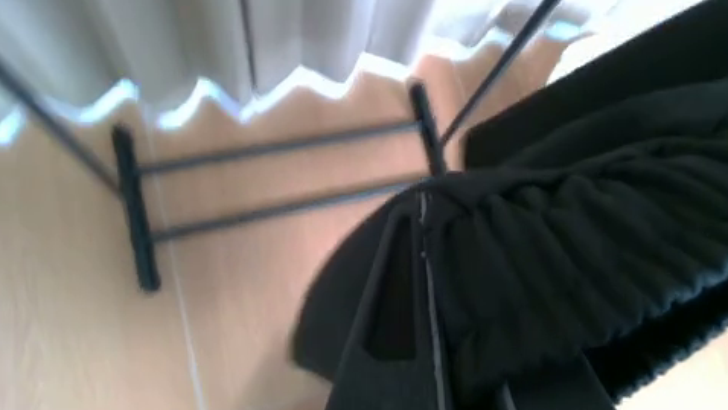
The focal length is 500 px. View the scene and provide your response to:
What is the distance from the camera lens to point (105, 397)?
43.37 inches

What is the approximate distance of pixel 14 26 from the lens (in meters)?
0.955

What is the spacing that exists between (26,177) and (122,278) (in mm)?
330

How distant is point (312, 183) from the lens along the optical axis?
51.79 inches

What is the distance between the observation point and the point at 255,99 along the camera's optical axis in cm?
135.7

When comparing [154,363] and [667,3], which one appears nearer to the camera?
[154,363]

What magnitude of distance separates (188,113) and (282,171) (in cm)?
27.8

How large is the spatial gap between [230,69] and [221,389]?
72.9 centimetres

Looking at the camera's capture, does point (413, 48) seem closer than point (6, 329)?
No

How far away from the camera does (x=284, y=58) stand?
128.5cm

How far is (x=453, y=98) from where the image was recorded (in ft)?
4.747

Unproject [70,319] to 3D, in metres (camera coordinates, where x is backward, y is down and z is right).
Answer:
(-1.145, 0.254, -0.645)

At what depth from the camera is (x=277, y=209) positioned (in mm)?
1281

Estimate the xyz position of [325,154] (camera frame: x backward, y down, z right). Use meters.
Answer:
(-1.343, -0.132, -0.098)

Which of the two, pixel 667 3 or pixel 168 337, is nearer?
pixel 168 337

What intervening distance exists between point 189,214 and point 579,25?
4.041 feet

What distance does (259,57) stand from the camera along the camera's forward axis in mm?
1183

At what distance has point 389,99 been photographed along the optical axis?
1.416 meters

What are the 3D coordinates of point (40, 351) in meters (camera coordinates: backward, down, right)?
(-1.116, 0.317, -0.694)

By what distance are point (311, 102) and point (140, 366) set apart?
768 mm

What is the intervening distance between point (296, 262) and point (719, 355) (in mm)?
1231
